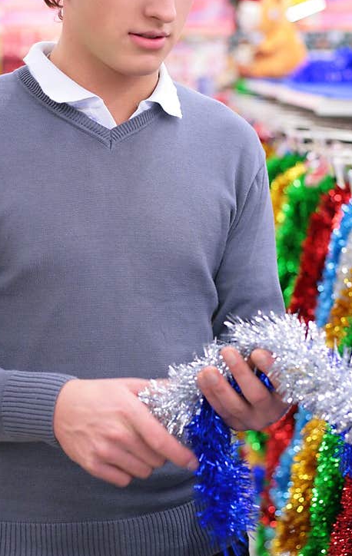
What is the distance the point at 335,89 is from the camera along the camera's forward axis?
419 cm

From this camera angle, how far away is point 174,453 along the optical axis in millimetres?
1134

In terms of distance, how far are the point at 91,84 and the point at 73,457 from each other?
1.68ft

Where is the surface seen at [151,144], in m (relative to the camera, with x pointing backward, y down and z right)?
(-1.44, -0.18, -0.03)

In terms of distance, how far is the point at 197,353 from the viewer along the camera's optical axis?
1.45 metres

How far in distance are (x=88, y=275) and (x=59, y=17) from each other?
0.41 m

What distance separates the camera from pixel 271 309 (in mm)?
1501

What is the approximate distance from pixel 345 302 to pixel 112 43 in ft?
2.30

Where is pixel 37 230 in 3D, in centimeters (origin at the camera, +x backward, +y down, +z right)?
(-133, -6, -17)

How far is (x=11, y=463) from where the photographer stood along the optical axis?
137cm

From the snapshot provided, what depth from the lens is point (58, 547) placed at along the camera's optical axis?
4.43ft

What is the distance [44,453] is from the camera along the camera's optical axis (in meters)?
1.37

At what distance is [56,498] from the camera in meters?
1.36

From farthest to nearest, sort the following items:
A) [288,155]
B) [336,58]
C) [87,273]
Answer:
[336,58]
[288,155]
[87,273]

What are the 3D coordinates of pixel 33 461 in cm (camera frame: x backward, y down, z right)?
(-137, 23, -18)

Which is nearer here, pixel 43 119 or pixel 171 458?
pixel 171 458

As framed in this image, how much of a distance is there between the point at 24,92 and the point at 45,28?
12541mm

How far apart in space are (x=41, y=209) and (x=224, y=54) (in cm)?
1214

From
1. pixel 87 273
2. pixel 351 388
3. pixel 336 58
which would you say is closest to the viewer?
pixel 351 388

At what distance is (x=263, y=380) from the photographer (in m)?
1.15

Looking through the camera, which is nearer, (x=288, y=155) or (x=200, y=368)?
(x=200, y=368)

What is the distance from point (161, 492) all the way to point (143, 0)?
0.62 metres

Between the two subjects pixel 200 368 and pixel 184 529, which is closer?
pixel 200 368
